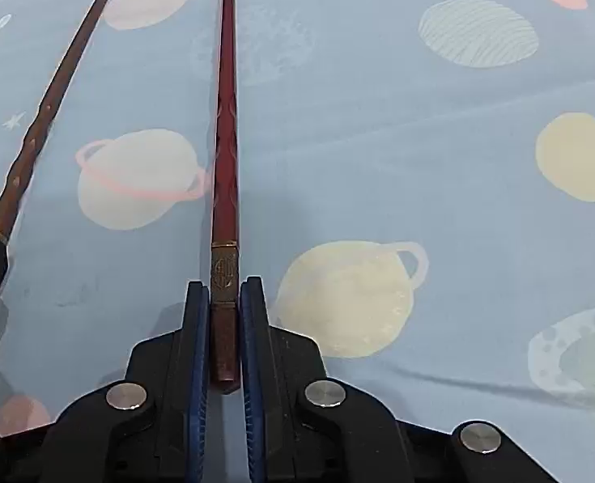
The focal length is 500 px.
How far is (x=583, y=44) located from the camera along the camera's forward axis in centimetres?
16.8

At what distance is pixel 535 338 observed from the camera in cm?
11.8

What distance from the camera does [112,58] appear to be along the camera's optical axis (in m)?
0.193

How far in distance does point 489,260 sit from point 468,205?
18 millimetres

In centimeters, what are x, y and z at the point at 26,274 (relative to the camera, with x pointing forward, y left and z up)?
(14.2, 8.4, -1.3)

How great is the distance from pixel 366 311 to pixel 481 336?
3.1 centimetres

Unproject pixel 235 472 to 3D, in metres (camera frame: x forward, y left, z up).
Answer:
(0.109, 0.013, -0.055)

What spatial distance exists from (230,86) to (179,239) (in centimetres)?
6.2

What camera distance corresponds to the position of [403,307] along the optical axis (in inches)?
5.00

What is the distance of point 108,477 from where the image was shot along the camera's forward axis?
5.9 centimetres

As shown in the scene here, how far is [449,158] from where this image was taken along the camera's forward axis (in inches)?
5.86

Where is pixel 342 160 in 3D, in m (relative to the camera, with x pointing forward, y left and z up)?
(0.152, -0.014, 0.025)

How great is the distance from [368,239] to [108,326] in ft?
0.248

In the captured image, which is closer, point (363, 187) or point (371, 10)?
point (363, 187)

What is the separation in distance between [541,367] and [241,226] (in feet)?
0.300

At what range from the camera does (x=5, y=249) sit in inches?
5.41

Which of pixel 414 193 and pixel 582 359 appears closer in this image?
pixel 582 359

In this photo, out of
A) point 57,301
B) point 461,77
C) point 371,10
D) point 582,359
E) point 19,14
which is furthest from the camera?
point 19,14

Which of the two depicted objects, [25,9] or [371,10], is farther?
[25,9]

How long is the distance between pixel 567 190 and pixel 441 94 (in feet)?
0.179

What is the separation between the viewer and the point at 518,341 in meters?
0.118

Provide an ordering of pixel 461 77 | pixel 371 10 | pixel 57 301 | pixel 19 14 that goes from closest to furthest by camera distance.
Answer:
pixel 57 301
pixel 461 77
pixel 371 10
pixel 19 14

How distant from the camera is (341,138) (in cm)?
15.7
